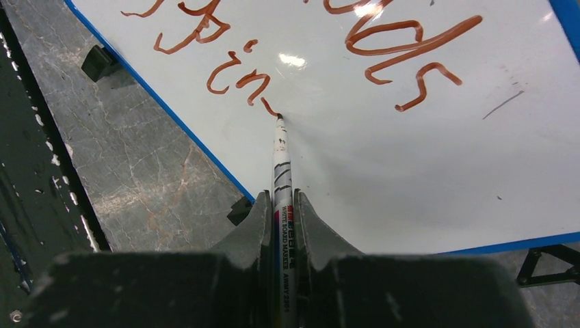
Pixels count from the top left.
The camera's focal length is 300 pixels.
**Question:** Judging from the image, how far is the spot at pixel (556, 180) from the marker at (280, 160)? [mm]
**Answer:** 129 millimetres

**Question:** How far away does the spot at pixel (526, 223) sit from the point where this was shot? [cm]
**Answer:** 15 centimetres

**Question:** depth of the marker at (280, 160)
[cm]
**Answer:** 15 centimetres

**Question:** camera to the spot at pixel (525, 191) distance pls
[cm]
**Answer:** 15 centimetres

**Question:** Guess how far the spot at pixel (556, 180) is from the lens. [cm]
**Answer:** 14 centimetres

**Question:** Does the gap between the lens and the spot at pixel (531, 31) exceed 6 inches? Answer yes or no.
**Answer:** no

